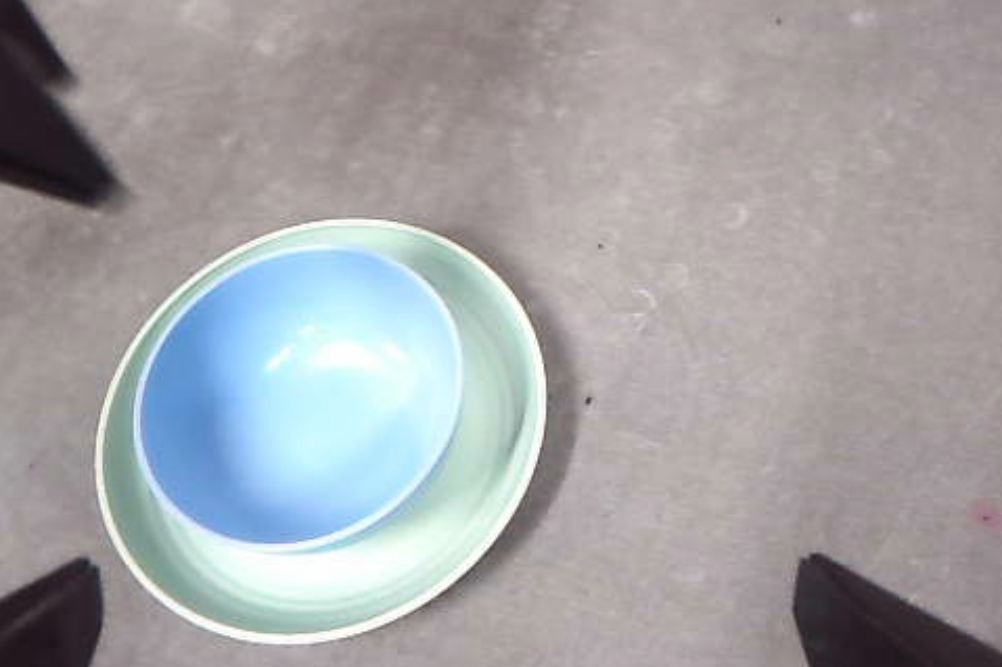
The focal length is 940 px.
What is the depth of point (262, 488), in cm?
41.2
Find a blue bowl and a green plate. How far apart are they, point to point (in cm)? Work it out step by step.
Blue bowl: at (302, 385), depth ≈ 44.0 cm
Green plate: at (350, 588), depth ≈ 39.5 cm
Offset in the image plane ≈ 8.8 cm
Depth offset = 44.0 − 39.5 = 4.5 cm
Distance = √(offset in the image plane² + depth offset²) = √(8.8² + 4.5²) = 9.9 cm
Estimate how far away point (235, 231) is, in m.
0.495
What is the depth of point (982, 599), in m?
0.354
